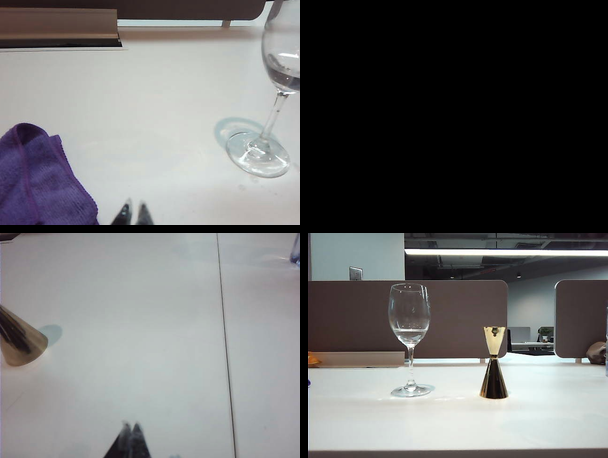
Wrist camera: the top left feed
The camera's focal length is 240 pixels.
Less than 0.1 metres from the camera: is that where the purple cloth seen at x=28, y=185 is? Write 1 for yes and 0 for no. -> 0
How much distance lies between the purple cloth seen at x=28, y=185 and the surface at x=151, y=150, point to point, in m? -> Somewhere around 0.131 metres.
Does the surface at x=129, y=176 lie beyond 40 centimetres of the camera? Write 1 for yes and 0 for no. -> 0
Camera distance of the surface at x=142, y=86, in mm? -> Estimated at 411 millimetres.
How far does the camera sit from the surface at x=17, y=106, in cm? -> Around 34.9 centimetres.
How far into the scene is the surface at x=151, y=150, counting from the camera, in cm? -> Maybe 29.1 centimetres.
